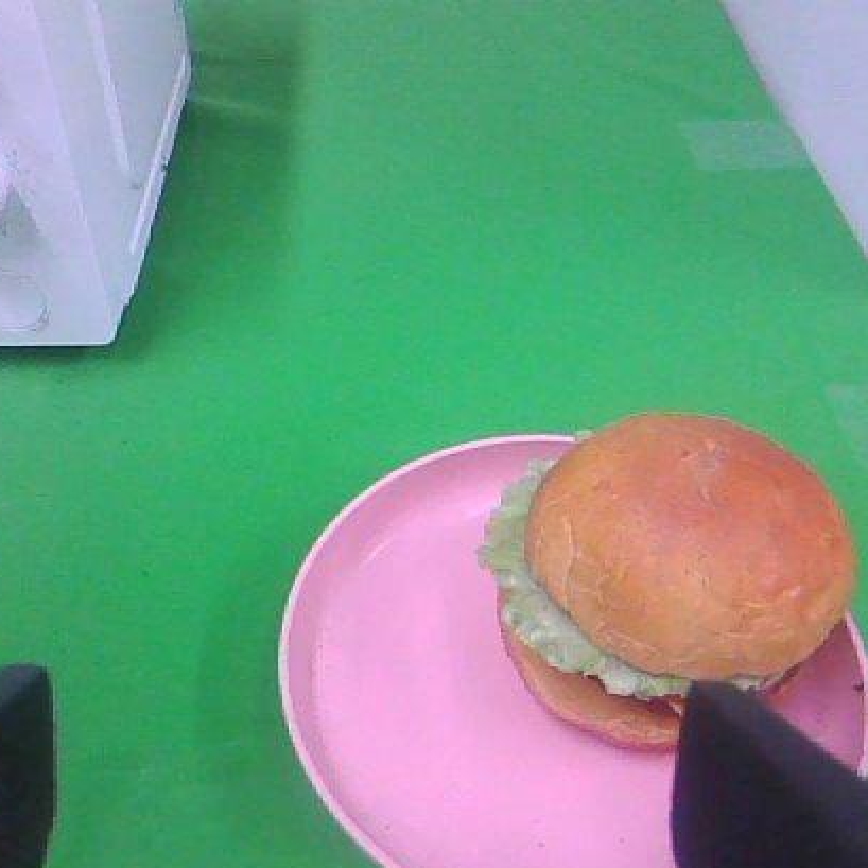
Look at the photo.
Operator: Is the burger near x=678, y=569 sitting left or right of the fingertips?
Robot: right
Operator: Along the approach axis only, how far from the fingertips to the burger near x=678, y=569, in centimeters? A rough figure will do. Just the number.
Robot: 20
